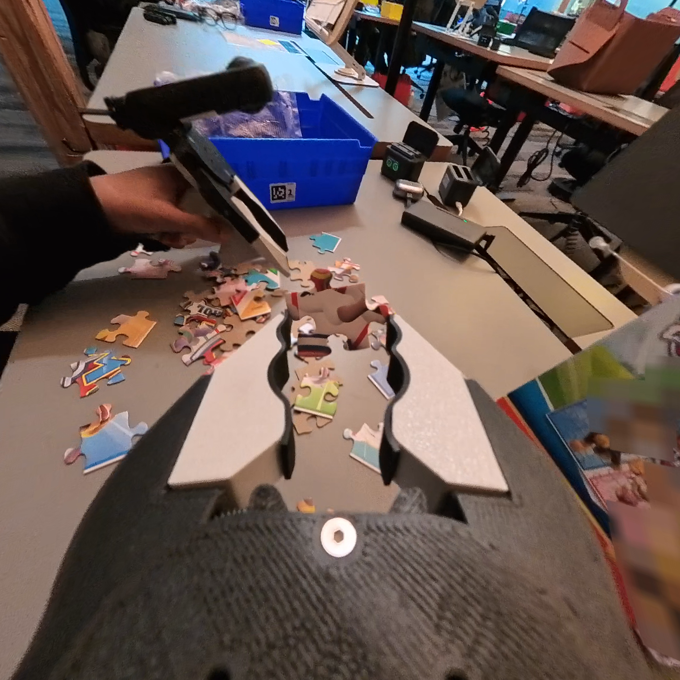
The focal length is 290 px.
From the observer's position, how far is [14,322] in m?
0.303

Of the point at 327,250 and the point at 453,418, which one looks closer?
the point at 453,418

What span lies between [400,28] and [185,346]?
5.101 feet

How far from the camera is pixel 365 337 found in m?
0.139

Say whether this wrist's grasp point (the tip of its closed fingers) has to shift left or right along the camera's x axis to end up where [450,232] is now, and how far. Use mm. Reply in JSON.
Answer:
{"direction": "right", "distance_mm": 172}

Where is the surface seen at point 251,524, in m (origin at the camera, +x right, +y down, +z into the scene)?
(-0.016, 0.033, 0.051)

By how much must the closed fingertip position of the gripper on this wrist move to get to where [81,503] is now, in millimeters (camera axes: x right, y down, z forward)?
(-177, 126, 42)

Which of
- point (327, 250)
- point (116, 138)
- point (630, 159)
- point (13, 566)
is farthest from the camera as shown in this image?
point (116, 138)

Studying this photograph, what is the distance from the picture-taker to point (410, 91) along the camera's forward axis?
10.856 ft

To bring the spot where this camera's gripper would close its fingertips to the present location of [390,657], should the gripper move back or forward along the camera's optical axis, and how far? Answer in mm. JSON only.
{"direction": "back", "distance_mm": 115}

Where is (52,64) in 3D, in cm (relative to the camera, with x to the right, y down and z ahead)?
(-114.9, -110.0, 114.0)

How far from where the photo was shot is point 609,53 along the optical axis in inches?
53.60

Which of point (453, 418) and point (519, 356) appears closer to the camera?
point (453, 418)

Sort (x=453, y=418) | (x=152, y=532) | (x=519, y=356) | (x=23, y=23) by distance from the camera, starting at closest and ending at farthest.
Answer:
(x=152, y=532) < (x=453, y=418) < (x=519, y=356) < (x=23, y=23)

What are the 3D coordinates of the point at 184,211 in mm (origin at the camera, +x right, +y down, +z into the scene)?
(-147, -121, 269)

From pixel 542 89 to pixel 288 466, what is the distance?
7.112ft

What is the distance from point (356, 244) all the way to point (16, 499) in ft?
1.387

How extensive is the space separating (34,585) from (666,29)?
2.609m

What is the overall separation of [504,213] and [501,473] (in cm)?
65.5

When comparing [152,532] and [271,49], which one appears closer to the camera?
[152,532]

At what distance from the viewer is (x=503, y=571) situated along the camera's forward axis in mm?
46

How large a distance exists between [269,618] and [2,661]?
23.9 cm

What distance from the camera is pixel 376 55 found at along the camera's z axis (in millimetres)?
3735

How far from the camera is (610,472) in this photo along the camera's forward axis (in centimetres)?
20.1

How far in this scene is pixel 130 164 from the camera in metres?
0.465

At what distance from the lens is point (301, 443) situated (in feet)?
0.795

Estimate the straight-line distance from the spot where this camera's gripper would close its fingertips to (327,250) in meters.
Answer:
0.283
